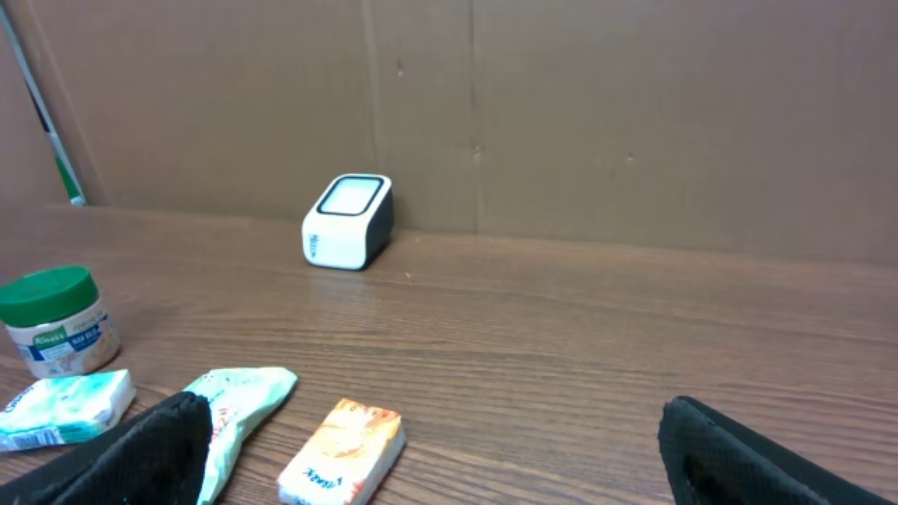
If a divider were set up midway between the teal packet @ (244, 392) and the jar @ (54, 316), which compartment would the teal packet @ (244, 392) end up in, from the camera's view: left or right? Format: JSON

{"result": "right"}

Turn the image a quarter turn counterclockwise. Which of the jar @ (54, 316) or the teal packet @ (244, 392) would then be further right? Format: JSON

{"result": "the teal packet"}

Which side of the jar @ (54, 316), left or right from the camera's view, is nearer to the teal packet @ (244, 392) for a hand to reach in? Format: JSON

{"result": "right"}

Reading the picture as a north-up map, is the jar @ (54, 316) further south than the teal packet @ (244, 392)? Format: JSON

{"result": "no"}

